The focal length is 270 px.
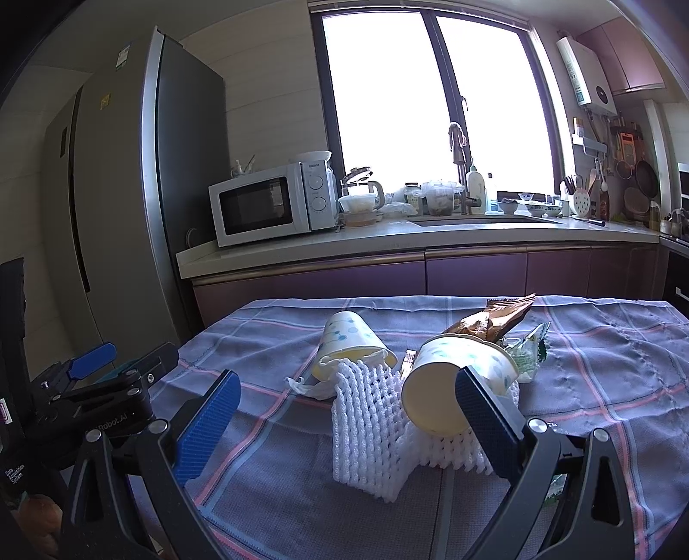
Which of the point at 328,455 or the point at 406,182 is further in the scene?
the point at 406,182

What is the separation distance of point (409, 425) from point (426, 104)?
1.506 metres

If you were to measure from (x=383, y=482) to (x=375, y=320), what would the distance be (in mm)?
275

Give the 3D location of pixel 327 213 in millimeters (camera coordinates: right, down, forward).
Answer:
(-64, -289, 869)

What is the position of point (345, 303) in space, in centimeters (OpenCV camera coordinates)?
(-0.3, 0.8, 45.6)

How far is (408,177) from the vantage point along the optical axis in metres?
1.235

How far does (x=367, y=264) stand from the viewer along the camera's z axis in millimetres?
701

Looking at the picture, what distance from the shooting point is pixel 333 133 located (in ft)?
3.802

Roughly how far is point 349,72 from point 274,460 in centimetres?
161.4

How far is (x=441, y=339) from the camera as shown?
0.203m

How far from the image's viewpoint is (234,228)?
898 millimetres

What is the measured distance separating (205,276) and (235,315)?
36.5 centimetres

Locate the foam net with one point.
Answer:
[370, 430]

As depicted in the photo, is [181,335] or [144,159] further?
[181,335]

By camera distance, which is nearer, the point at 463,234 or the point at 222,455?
the point at 222,455

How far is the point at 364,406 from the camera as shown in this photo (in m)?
0.182

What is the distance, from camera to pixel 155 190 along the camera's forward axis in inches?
24.23

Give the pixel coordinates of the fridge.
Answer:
(120, 194)

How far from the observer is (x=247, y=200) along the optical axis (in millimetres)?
857
